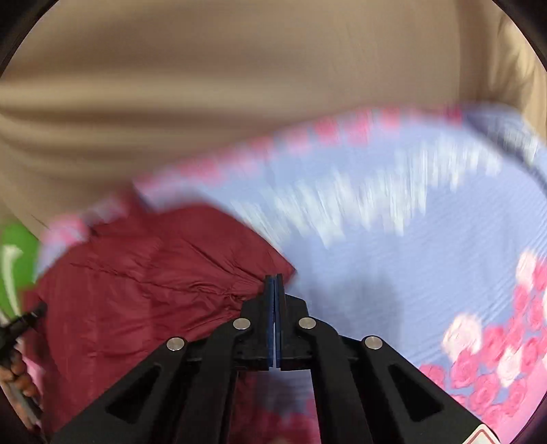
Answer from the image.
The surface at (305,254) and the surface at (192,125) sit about 256 millimetres from each other.
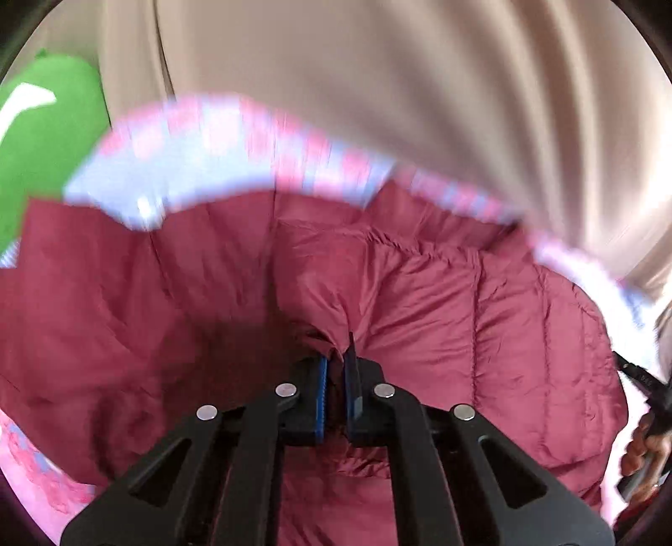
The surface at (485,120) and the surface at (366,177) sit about 141 millimetres from each other.
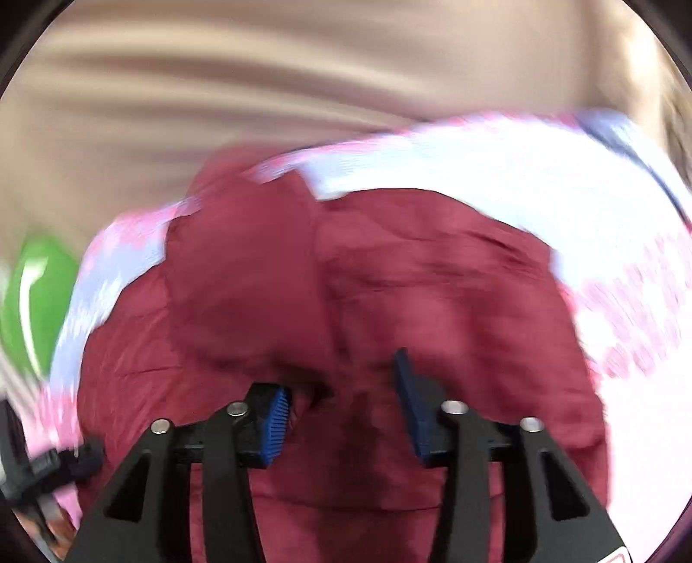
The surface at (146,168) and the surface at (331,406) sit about 432 millimetres from each other.
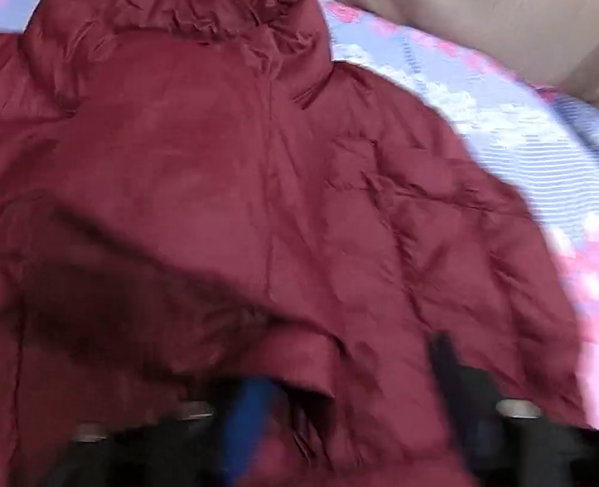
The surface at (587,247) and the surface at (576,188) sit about 71 millimetres from each other.
